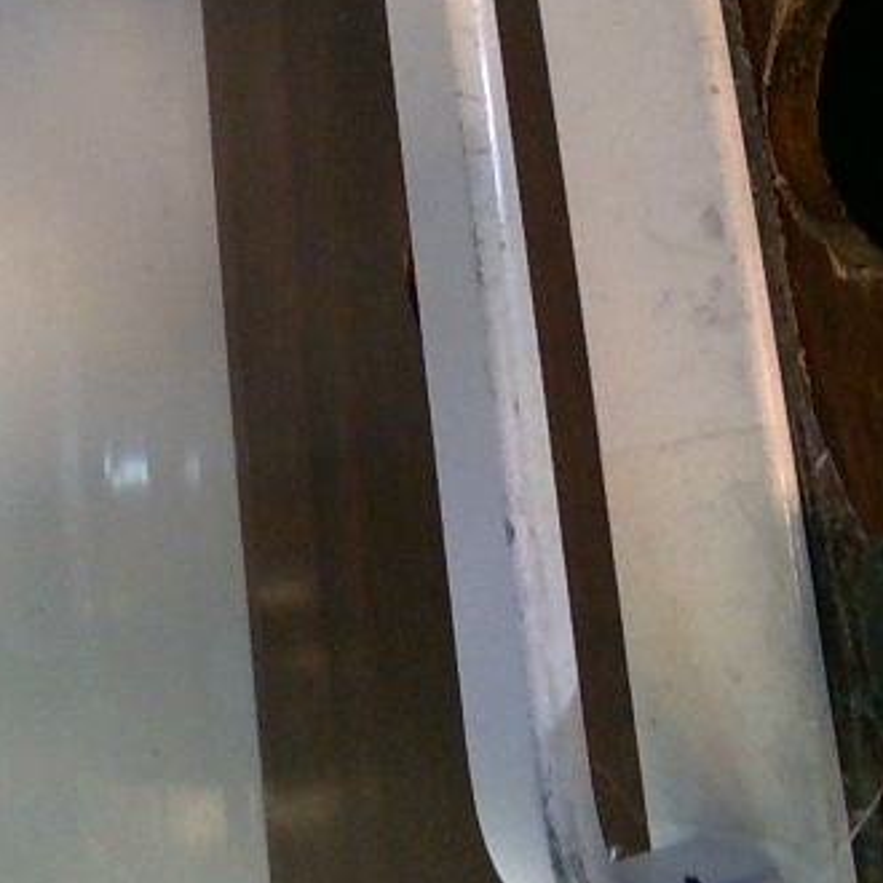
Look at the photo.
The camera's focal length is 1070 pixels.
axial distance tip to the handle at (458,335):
1.0 inches
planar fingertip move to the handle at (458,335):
Right 0.2 inches, then up 0.4 inches
